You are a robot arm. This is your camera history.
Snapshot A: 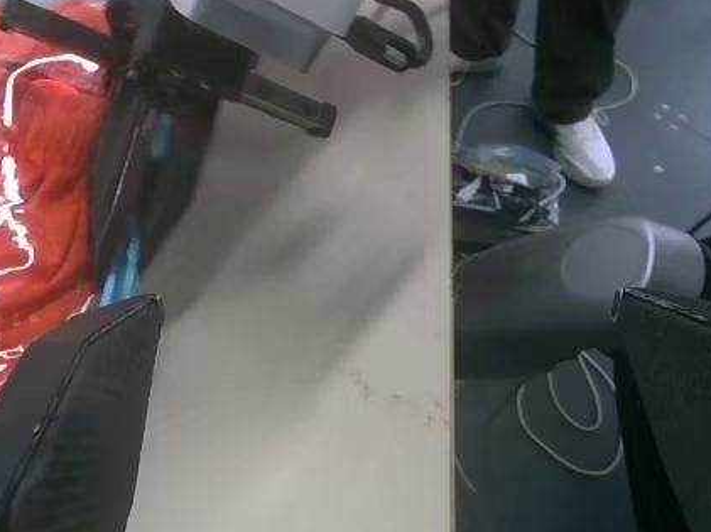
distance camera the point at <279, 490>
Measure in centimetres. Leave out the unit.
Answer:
22.1
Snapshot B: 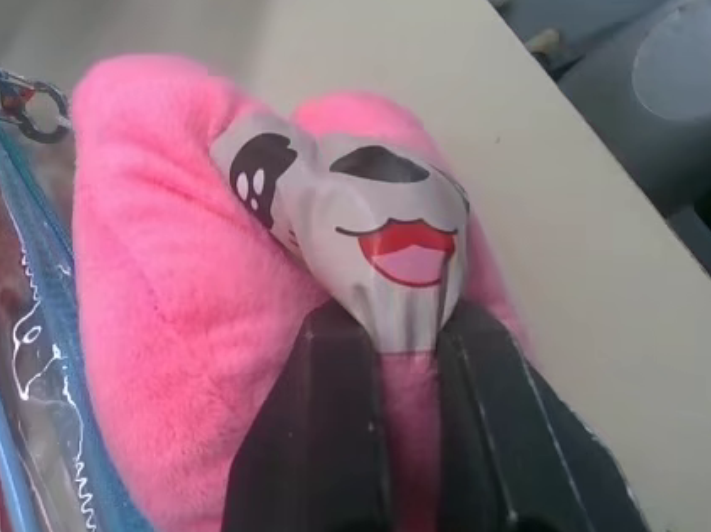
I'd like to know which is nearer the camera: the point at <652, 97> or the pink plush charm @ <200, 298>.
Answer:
pink plush charm @ <200, 298>
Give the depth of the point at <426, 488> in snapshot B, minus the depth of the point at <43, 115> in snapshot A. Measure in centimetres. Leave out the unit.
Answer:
-15.0
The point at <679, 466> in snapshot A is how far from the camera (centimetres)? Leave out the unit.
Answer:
8.7
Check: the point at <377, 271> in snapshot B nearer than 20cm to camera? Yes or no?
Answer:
Yes.
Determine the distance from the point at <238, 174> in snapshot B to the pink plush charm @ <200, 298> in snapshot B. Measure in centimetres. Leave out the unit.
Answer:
2.0
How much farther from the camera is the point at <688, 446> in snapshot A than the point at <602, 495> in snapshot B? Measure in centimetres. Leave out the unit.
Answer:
2.3
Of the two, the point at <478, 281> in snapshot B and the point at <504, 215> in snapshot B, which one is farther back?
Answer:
point at <504, 215> in snapshot B
